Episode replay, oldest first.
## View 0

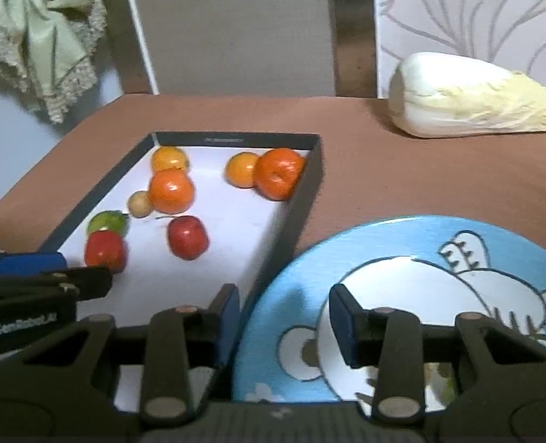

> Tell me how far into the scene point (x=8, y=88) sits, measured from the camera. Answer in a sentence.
The camera sees point (x=8, y=88) at a depth of 0.533 m.
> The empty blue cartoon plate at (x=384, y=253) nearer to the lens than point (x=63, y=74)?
Yes.
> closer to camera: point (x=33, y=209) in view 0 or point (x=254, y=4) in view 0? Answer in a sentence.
The nearer to the camera, of point (x=33, y=209) in view 0 and point (x=254, y=4) in view 0, is point (x=33, y=209) in view 0.
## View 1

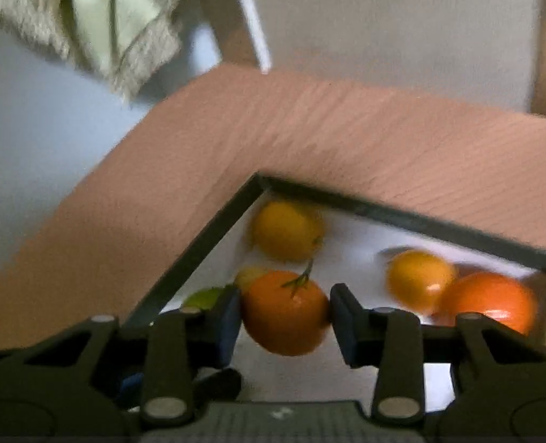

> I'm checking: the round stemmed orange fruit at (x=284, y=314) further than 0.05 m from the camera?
Yes.
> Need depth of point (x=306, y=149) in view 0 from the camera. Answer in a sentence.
The depth of point (x=306, y=149) in view 0 is 0.333 m.
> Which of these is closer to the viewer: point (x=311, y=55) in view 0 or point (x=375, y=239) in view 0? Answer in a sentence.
Of point (x=311, y=55) in view 0 and point (x=375, y=239) in view 0, the one in front from the camera's view is point (x=375, y=239) in view 0.
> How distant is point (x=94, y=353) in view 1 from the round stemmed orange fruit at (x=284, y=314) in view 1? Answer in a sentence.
The distance separating the round stemmed orange fruit at (x=284, y=314) in view 1 and point (x=94, y=353) in view 1 is roughly 0.062 m.
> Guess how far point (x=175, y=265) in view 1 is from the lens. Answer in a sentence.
Relative to the camera, point (x=175, y=265) in view 1 sits at a depth of 0.199 m.
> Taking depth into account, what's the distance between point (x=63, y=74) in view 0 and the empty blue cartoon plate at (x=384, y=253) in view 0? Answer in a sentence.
The distance separating point (x=63, y=74) in view 0 and the empty blue cartoon plate at (x=384, y=253) in view 0 is roughly 0.497 m.
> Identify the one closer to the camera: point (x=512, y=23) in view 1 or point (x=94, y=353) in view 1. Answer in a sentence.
Of point (x=512, y=23) in view 1 and point (x=94, y=353) in view 1, the shallower in depth is point (x=94, y=353) in view 1.
